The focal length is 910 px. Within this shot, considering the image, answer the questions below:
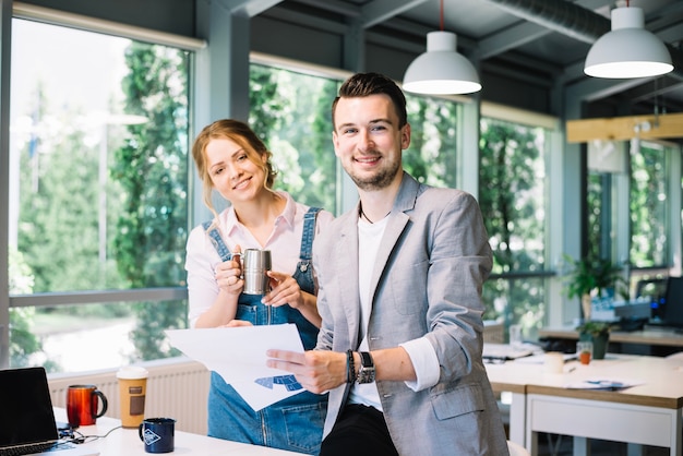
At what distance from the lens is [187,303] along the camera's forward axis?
19.8 feet

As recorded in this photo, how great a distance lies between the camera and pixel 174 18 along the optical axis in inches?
237

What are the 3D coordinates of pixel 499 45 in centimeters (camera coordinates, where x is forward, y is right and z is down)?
(870, 152, -176)

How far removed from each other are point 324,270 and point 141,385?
0.99m

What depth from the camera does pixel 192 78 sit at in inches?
243

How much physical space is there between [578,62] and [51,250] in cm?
690

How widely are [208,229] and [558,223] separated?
308 inches

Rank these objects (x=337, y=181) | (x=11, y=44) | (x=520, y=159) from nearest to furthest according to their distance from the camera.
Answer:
1. (x=11, y=44)
2. (x=337, y=181)
3. (x=520, y=159)

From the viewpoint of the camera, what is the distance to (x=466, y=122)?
8.82m

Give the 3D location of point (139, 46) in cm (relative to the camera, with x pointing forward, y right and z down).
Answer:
(580, -130, -116)

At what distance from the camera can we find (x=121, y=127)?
18.6 feet

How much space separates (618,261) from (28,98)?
843 centimetres

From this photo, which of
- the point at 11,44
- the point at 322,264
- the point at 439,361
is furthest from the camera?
the point at 11,44

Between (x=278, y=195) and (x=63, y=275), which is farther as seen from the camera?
(x=63, y=275)

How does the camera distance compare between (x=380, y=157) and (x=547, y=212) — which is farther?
(x=547, y=212)

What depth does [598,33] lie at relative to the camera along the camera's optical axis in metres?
7.79

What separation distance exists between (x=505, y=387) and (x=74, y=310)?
2.60m

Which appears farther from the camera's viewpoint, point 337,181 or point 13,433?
point 337,181

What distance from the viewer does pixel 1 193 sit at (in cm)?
493

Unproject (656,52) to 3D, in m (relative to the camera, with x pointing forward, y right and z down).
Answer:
(4.58, 1.59, -0.89)

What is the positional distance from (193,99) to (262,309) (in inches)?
134

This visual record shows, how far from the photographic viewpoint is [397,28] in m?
7.93

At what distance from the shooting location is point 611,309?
7996 mm
